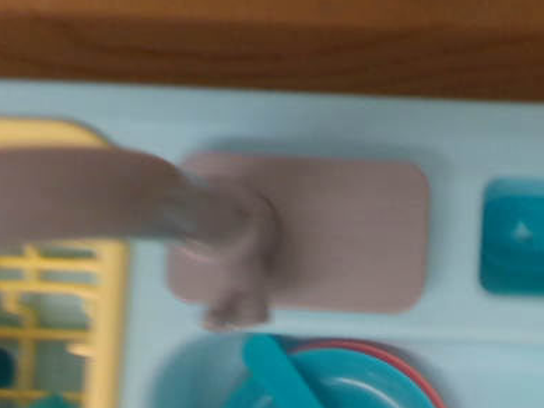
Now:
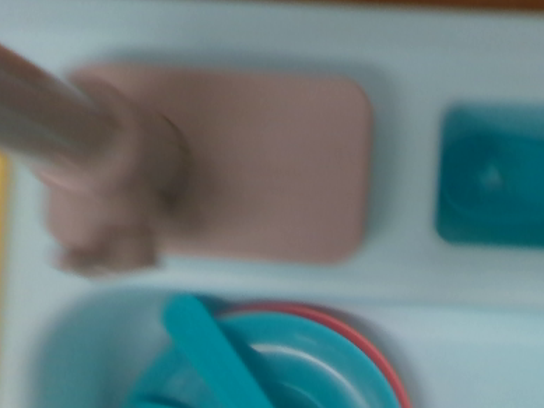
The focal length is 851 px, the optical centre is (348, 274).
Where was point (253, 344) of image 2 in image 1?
[320, 376]
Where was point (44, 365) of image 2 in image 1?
[156, 397]
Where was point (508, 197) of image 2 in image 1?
[535, 250]
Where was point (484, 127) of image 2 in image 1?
[515, 193]
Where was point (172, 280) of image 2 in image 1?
[263, 326]
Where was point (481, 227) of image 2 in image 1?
[514, 276]
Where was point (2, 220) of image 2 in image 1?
[125, 279]
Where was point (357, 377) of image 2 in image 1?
[408, 403]
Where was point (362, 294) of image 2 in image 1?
[420, 335]
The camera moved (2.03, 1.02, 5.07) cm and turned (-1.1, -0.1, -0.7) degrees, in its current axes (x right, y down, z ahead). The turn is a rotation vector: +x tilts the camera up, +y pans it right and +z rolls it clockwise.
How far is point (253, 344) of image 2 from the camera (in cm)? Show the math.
Match in image 1: (320, 376)
Lens distortion: small
Corrected for the turn = (320, 376) rotated by (1.1, 0.1, 0.7) degrees = (320, 359)
Parallax in x = 320 - 253 = 67 px
Pixels from centre = 320 - 348 = -28 px
Depth = (focal length * move right - pixels from centre * move ahead) / parallax = (851 * 2.03 - (-28) * 5.07) / 67 = (1727.53 - (-141.96)) / 67 = 1869.49 / 67 = 27.9 cm
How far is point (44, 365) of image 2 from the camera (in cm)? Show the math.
Match in image 1: (156, 397)
Lens distortion: small
Corrected for the turn = (156, 397) rotated by (1.1, 0.1, 0.7) degrees = (157, 378)
Parallax in x = 157 - 44 = 113 px
Pixels from centre = 157 - 348 = -191 px
Depth = (focal length * move right - pixels from centre * move ahead) / parallax = (851 * 2.03 - (-191) * 5.07) / 113 = (1727.53 - (-968.37)) / 113 = 2695.9 / 113 = 23.9 cm
